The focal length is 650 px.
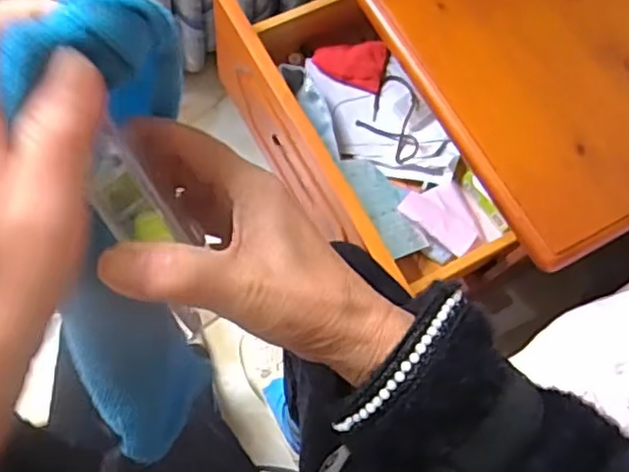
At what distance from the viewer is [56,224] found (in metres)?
0.202

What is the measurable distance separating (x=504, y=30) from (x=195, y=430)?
20.49 inches

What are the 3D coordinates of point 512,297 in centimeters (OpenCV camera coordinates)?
(53.4, 16.4, 179.5)

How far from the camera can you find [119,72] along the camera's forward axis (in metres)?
0.226

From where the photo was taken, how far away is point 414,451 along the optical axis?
0.270m

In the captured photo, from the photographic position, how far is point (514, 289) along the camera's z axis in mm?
1801

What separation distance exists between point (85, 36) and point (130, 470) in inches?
14.28

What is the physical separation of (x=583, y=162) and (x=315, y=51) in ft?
1.264

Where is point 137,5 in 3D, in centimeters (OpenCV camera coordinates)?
(-6.0, -7.8, 21.6)

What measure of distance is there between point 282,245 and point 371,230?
1.286 ft

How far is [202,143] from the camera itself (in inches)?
11.25

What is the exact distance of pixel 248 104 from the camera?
2.725 feet

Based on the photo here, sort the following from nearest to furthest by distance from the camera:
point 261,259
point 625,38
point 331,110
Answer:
point 261,259, point 625,38, point 331,110

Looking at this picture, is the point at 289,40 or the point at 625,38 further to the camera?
the point at 289,40

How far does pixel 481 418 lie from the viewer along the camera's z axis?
26.5 centimetres

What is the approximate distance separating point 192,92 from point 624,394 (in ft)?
3.096

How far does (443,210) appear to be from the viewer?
2.701ft

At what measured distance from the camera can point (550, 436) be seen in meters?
0.271

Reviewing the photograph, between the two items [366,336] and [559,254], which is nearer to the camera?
[366,336]

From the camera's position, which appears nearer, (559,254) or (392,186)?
(559,254)

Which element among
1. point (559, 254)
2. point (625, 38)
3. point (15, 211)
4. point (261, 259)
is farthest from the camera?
point (625, 38)

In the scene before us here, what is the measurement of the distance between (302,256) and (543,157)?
0.479 meters

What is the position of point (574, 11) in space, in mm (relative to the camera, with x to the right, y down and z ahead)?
(301, -261, 751)
